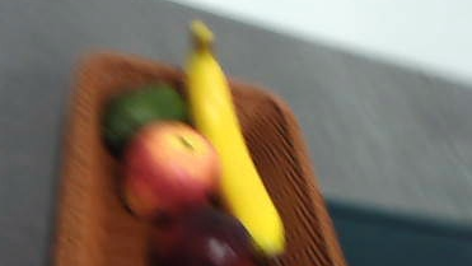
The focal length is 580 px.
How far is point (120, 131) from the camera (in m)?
0.441
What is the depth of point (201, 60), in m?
0.466
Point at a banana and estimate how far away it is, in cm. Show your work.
Position in the image: (247, 201)
Edges: (192, 49), (268, 256)
Apparent size = √((268 - 192)² + (256 - 49)²) = 221 px
Physical size ≈ 17.9 cm
Distance from the camera = focal length × physical size / apparent size = 580 × 17.9 / 221 = 47.0 cm
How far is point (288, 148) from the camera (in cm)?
49.2
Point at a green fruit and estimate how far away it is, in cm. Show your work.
Position in the image: (152, 103)
Edges: (103, 131), (180, 94)
Apparent size = √((180 - 103)² + (131 - 94)²) = 85 px
Physical size ≈ 7.1 cm
Distance from the camera = focal length × physical size / apparent size = 580 × 7.1 / 85 = 48.4 cm
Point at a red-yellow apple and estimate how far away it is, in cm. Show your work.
Position in the image: (171, 173)
Edges: (124, 176), (217, 155)
Apparent size = √((217 - 124)² + (176 - 155)²) = 95 px
Physical size ≈ 6.8 cm
Distance from the camera = focal length × physical size / apparent size = 580 × 6.8 / 95 = 41.5 cm
